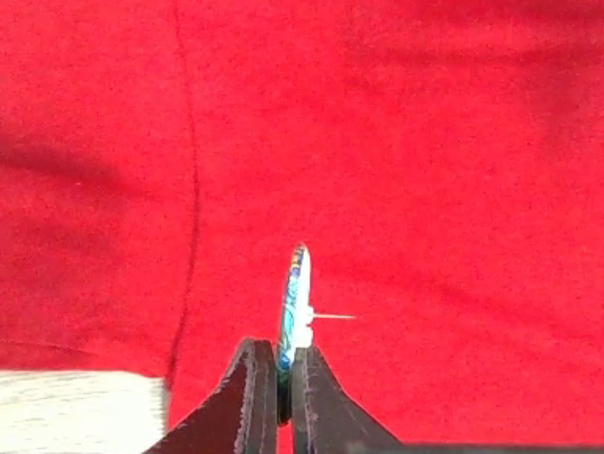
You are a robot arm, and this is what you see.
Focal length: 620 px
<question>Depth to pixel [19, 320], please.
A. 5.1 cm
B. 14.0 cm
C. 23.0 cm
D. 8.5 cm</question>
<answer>C.</answer>
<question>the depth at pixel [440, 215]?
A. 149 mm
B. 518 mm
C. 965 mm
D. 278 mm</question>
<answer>D.</answer>
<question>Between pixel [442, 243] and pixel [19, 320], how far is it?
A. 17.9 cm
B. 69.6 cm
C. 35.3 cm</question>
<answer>A.</answer>
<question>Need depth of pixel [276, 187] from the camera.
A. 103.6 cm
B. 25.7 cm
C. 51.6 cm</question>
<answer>B.</answer>
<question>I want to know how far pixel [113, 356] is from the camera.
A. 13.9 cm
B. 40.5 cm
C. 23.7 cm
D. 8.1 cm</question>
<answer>C.</answer>
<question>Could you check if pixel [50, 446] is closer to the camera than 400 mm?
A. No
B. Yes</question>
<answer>B.</answer>
